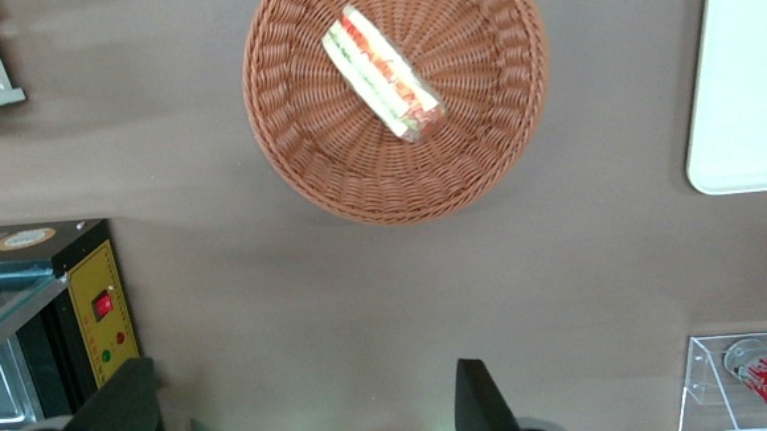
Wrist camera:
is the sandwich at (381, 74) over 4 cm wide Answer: Yes.
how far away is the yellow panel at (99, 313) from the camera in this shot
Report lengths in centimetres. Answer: 58.0 cm.
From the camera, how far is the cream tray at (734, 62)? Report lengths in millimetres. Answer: 529 mm.
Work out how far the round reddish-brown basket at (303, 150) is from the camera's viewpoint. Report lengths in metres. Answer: 0.557 m.
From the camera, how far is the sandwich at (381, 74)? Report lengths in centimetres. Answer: 45.7 cm.
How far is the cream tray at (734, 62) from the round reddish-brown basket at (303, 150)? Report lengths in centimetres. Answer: 45.8 cm.
